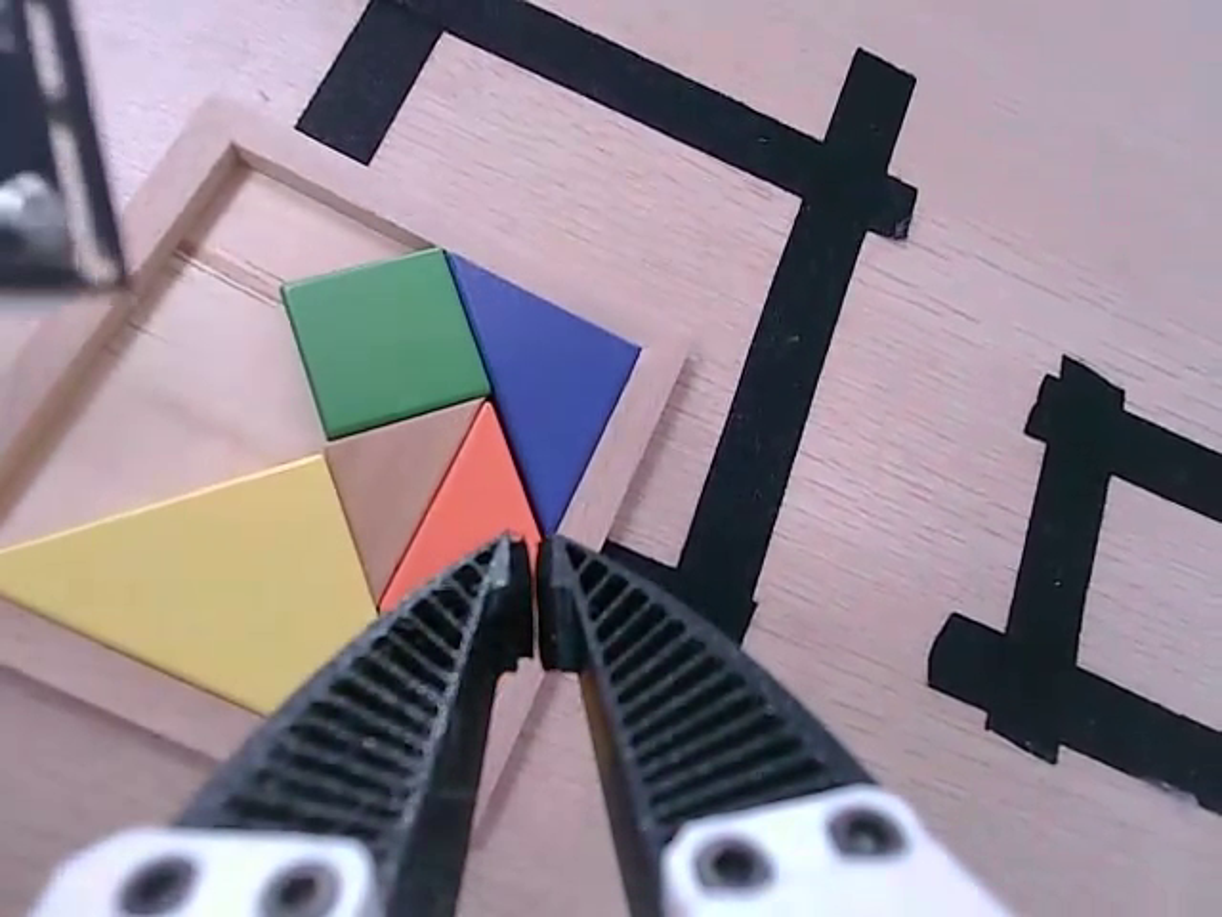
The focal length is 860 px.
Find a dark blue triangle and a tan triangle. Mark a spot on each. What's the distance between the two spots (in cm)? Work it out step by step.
Dark blue triangle: at (558, 371), depth ≈ 19.1 cm
Tan triangle: at (388, 469), depth ≈ 17.7 cm
Gap across the image ≈ 4.0 cm
Depth gap = 19.1 − 17.7 = 1.4 cm
Straight-line distance = √(gap across the image² + depth gap²) = √(4.0² + 1.4²) = 4.2 cm
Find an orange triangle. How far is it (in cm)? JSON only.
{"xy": [482, 505], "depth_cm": 17.9}
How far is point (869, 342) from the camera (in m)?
0.216
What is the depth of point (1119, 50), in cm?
25.8
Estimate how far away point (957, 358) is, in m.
0.220
